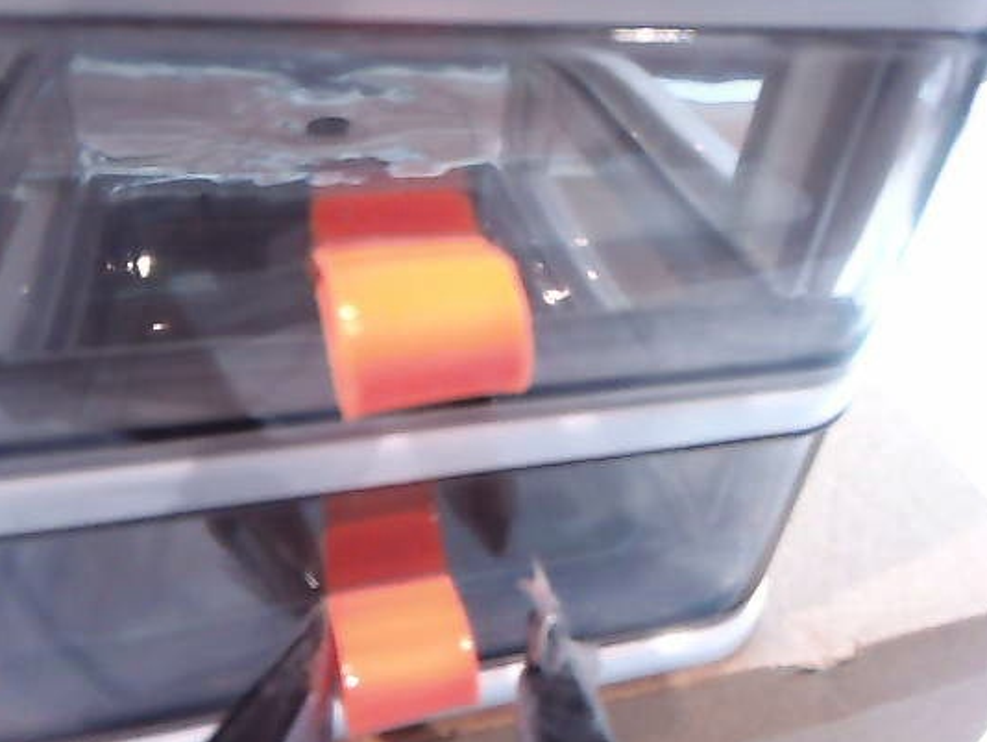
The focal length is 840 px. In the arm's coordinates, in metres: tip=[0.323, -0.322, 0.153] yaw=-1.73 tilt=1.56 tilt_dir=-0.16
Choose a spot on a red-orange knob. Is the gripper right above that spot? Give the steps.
Red-orange knob: at (396, 648)
Going straight down, the gripper lands at: (430, 644)
Error right in the picture ≈ -0.003 m
Error up in the picture ≈ 0.001 m
Picture right, in the arm's axes = (cos(yaw), sin(yaw)) = (cos(-1.73), sin(-1.73)) = (-0.159, -0.987)
Picture up, in the arm's axes = (-sin(yaw), cos(yaw)) = (0.987, -0.159)
Move = error right × picture right + error up × picture up = -0.003 × (-0.159, -0.987) + 0.001 × (0.987, -0.159) = (0.001, 0.003) m
Goal = tip + move = (0.323, -0.322) + (0.001, 0.003) = (0.324, -0.319) m
Length of the move = √(0.001² + 0.003²) = 0.003 m
Lined up (within 0.02 m)? 0.003 < 0.02, so yes
